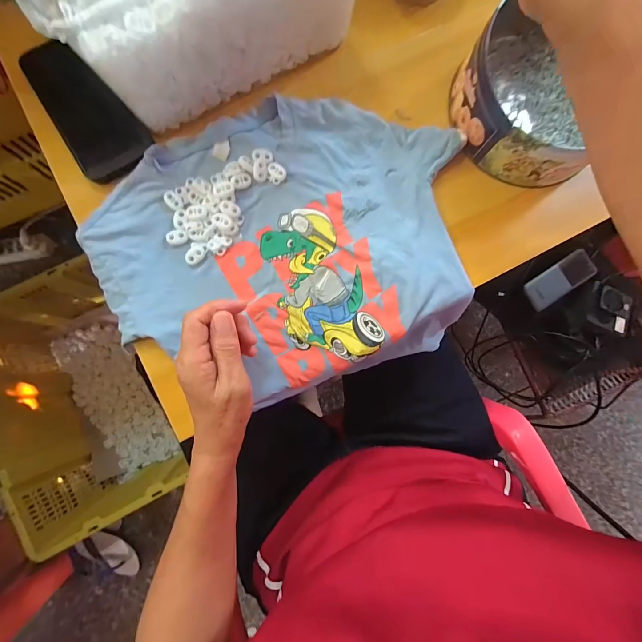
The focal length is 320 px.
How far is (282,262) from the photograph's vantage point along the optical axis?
13.81 inches

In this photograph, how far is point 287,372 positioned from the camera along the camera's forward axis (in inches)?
13.42

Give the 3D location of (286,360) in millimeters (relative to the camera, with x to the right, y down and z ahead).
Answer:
(-37, 42, 341)

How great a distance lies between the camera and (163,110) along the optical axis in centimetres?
32.9

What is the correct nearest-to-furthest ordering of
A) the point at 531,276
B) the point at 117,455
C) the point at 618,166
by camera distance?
the point at 618,166
the point at 531,276
the point at 117,455

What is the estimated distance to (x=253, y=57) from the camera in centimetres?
32.8

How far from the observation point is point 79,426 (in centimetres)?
76.2

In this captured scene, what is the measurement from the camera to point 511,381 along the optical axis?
883 millimetres

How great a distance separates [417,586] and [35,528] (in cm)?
73.4

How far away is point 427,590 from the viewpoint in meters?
0.212

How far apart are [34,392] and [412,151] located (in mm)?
873

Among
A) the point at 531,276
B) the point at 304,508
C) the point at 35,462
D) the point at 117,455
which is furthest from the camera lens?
the point at 117,455

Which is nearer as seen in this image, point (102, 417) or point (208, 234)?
point (208, 234)

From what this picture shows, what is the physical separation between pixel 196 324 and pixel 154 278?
0.380ft

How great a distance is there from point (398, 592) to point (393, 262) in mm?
282

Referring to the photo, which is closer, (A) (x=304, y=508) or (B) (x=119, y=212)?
(B) (x=119, y=212)

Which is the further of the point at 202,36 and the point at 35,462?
the point at 35,462

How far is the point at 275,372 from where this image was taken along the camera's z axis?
1.117 feet

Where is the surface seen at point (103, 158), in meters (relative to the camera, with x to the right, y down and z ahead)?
(-0.376, -0.280, 0.556)

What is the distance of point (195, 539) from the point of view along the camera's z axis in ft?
0.929

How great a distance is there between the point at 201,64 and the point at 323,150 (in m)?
0.139

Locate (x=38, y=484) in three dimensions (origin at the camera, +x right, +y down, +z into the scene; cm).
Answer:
(-55.0, 31.8, 63.2)

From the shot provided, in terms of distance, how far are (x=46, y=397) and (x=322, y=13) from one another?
89.8cm
